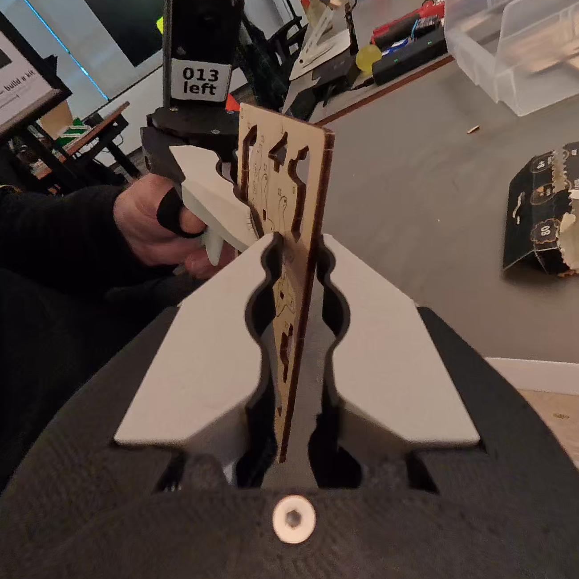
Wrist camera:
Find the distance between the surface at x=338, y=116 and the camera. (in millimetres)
About 569 millimetres.

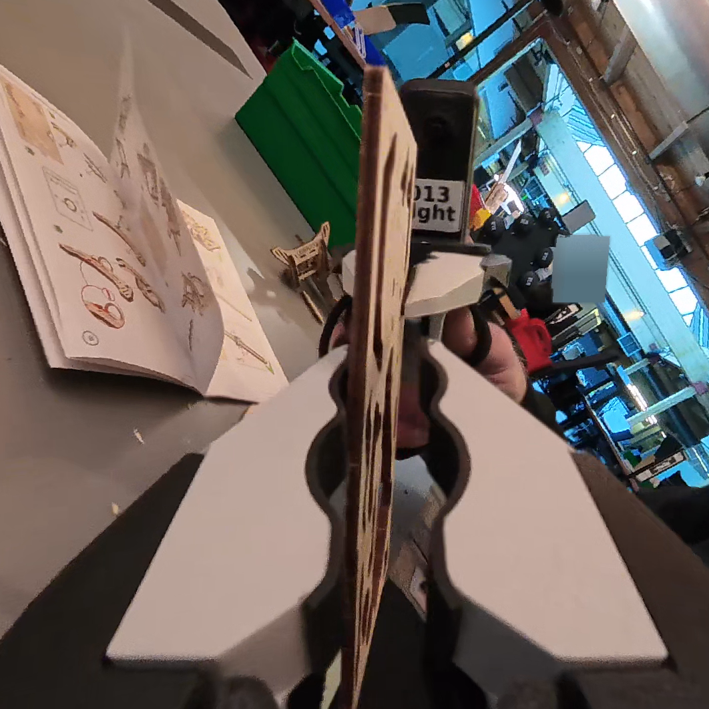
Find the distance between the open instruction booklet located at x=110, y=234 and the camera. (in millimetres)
About 280 millimetres.

